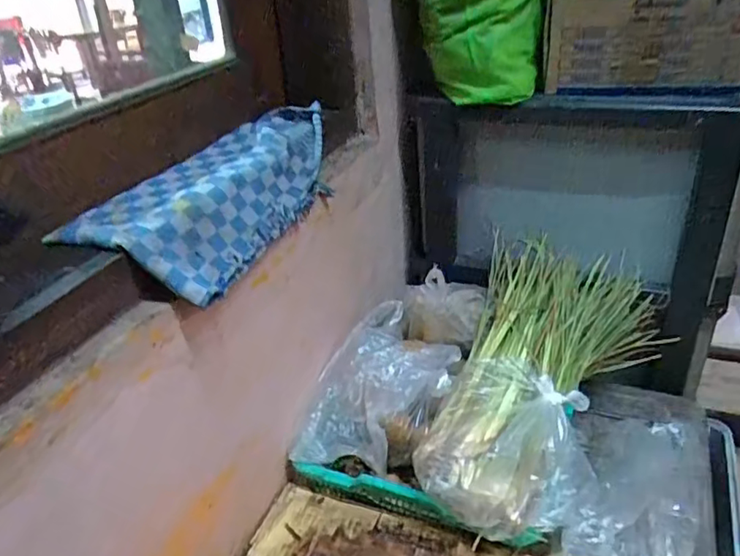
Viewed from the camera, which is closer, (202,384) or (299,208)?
(202,384)

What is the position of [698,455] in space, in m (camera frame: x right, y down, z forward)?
(0.457, 0.246, 0.808)

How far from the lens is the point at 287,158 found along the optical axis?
26.19 inches

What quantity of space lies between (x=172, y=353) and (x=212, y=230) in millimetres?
120

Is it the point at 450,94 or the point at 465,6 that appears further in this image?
the point at 450,94

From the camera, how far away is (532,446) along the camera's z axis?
628 mm

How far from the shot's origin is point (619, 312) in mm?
844

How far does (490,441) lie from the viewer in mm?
637

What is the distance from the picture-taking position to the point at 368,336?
0.762m

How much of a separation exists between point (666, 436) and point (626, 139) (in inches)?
16.79

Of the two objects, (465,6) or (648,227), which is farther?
(648,227)

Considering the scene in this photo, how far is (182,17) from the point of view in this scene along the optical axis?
162.8 cm

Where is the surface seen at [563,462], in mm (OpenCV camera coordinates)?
(218, 208, 656)

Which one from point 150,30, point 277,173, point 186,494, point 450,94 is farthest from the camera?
point 150,30

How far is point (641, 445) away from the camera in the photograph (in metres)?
0.802

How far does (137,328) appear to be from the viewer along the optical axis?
18.22 inches

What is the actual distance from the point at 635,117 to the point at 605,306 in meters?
0.263

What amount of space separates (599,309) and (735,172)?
288 millimetres

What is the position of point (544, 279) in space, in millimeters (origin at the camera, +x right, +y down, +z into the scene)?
(265, 2, 885)

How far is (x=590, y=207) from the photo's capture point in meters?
0.883

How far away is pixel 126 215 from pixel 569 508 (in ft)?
1.756

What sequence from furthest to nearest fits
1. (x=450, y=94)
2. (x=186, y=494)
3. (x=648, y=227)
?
1. (x=648, y=227)
2. (x=450, y=94)
3. (x=186, y=494)

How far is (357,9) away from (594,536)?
2.144 ft
